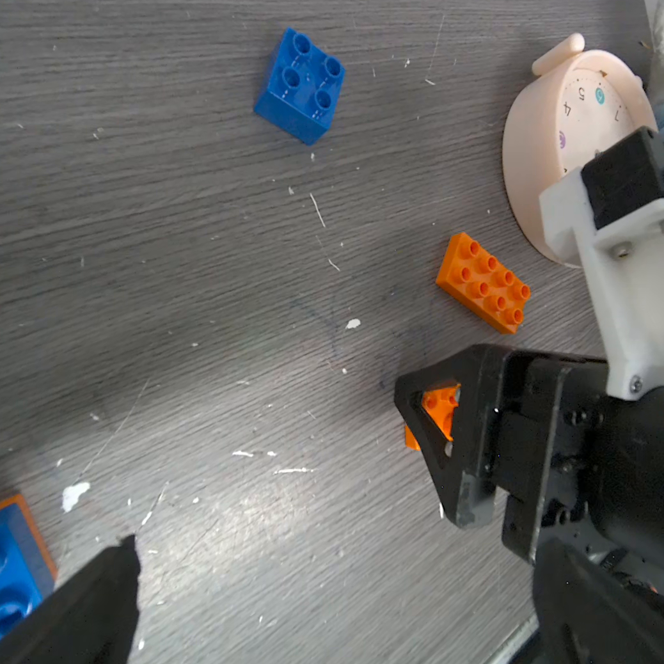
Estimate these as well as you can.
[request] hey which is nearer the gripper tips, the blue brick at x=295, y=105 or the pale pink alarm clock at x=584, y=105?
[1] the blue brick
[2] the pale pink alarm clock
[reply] 1
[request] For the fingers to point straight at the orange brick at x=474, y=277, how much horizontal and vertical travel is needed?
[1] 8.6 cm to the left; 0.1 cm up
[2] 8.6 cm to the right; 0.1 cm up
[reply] 2
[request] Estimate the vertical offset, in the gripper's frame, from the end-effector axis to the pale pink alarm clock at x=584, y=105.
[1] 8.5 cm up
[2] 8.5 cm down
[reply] 1
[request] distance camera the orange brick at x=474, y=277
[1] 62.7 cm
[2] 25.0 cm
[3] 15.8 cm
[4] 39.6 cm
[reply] 2
